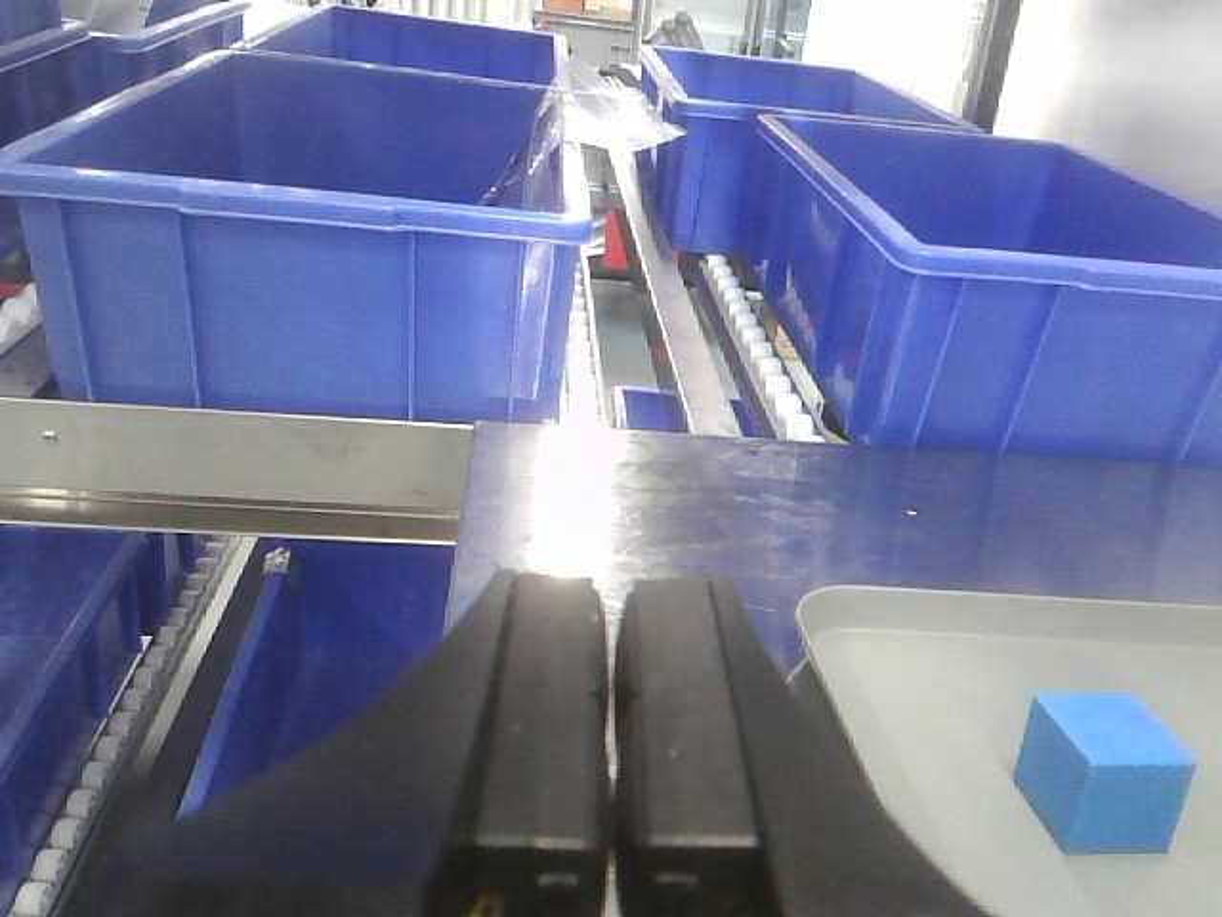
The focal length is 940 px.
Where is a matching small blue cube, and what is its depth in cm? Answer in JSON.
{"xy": [1102, 768], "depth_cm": 29.4}
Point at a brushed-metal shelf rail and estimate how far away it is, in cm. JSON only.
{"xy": [230, 480], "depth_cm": 65.2}
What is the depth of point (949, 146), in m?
0.932
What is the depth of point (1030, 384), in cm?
62.4
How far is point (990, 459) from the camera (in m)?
0.639
